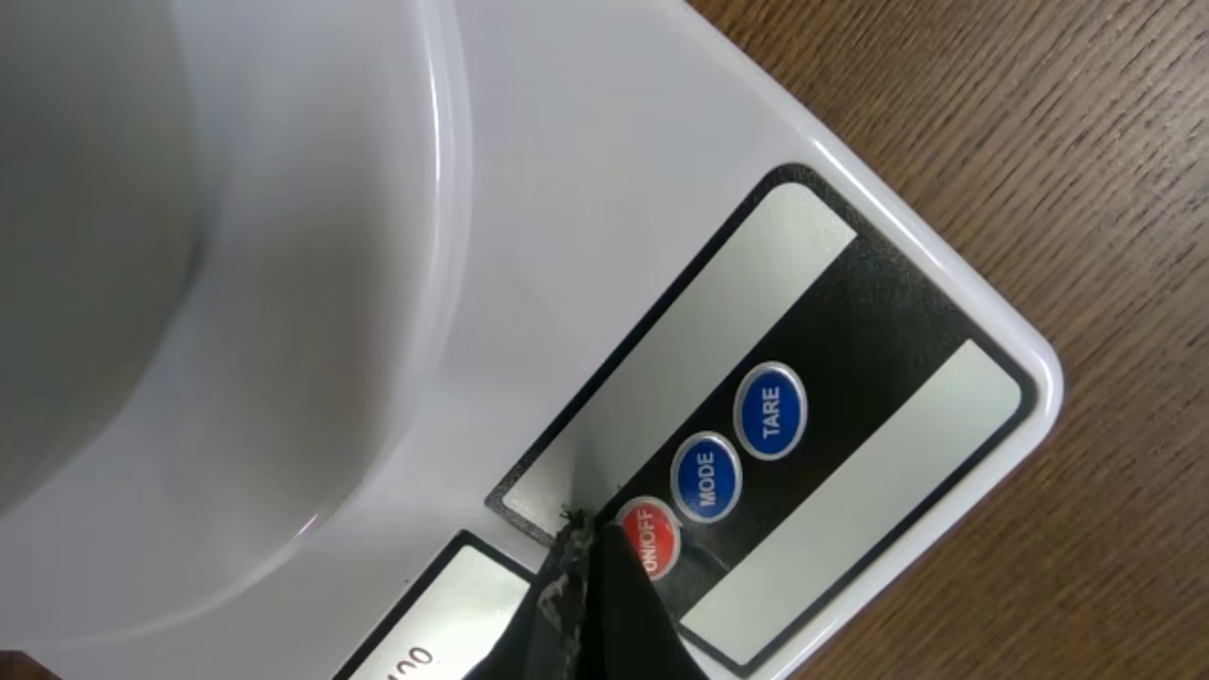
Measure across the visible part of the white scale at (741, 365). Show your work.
Real span ~ 12.3 cm
Opposite edges: (163, 340), (1043, 340)
Span in pixels = 1043 - 163 = 880 px
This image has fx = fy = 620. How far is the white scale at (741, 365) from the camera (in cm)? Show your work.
Distance = focal length * real span / span in pixels = 620 * 12.3 / 880 = 8.7 cm
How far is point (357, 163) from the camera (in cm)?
7.3
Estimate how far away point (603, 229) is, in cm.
8.6
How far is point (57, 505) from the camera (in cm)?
8.2
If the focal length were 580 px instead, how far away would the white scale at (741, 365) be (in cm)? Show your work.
Distance = focal length * real span / span in pixels = 580 * 12.3 / 880 = 8.1 cm
